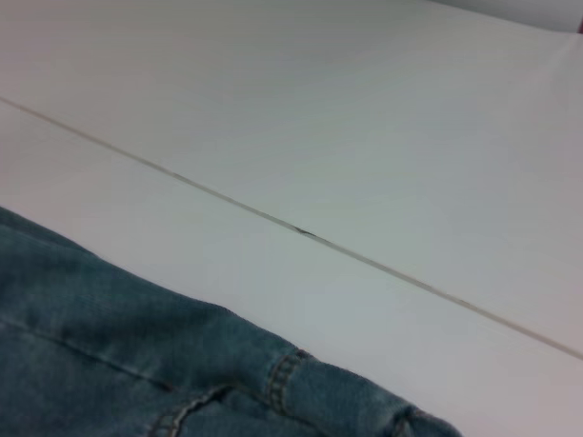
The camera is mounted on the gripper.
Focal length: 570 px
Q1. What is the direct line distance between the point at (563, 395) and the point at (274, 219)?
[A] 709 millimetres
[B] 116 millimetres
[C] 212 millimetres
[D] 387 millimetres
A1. C

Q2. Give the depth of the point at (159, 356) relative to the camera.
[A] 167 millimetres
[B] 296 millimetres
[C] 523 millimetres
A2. B

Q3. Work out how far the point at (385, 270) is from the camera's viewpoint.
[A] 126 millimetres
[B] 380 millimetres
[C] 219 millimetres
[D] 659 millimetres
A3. B

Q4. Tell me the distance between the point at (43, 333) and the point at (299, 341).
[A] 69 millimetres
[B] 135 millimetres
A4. B

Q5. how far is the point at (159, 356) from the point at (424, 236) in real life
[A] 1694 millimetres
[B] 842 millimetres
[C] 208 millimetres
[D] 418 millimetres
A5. C

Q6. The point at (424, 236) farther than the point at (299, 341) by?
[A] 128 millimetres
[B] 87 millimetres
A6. B

